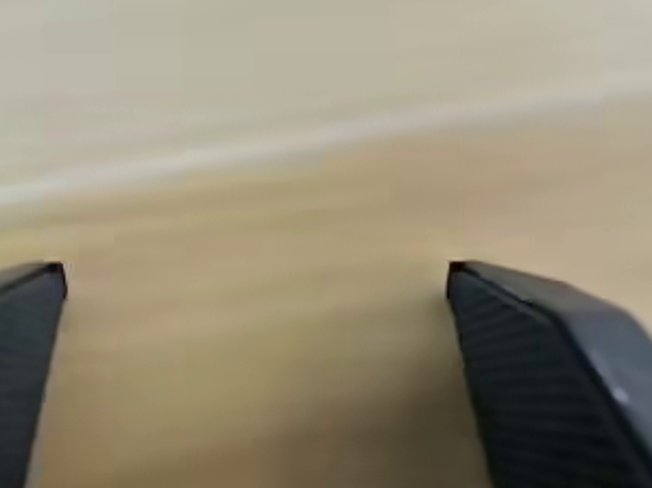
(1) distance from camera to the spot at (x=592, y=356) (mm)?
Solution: 72mm.
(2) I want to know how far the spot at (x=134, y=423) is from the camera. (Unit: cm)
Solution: 9.2cm.
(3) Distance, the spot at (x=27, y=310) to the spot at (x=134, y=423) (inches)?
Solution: 1.0in.
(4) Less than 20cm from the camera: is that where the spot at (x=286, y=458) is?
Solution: Yes.
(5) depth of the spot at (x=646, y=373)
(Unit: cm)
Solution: 7.0cm.
